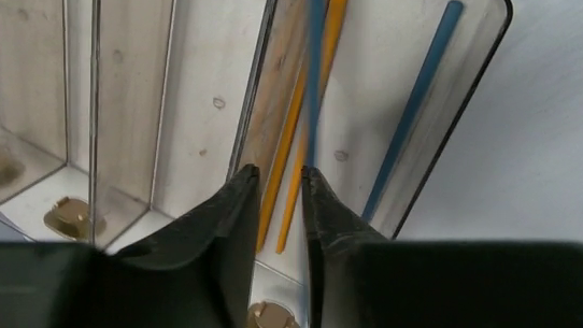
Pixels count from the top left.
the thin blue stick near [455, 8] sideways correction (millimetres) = right by 76
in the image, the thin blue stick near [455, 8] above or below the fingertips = above
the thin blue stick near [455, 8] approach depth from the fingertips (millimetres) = 78
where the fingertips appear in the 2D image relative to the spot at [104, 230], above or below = above
